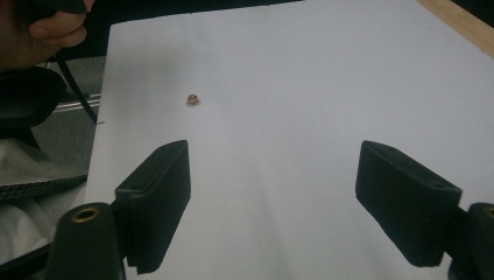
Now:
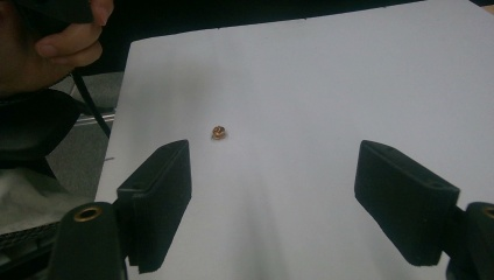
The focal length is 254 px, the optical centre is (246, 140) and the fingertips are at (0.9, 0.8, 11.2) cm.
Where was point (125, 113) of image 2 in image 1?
[110, 88]
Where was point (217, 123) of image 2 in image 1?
[191, 92]
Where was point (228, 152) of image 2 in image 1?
[203, 117]
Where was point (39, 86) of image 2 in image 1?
[30, 64]
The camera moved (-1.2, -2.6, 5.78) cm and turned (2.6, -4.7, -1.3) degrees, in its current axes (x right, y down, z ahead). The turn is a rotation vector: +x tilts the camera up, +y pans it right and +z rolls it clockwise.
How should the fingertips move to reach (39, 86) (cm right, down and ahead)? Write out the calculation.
Same point in image 1: (30, 64)
Lens distortion: small
Corrected for the turn = (30, 64) rotated by (-2.6, 4.7, 1.3) degrees = (67, 76)
Shift in x = 67 - 39 = 28 px
Pixels from centre = 67 - 246 = -179 px
Depth = (focal length × move right - pixels from centre × move ahead) / shift = (254 × (-1.2) - (-179) × 5.78) / 28 = (-304.8 - (-1034.62)) / 28 = 729.82 / 28 = 26.1 cm
Right of the camera ≈ -21.6 cm
Down from the camera ≈ -5.6 cm
From the fingertips = (right, down, depth) - fingertips = (-21.6, -5.6, 26.1) - (0.9, 0.8, 11.2) = (-22.5, -6.4, 14.9) cm
Between the fingers? no
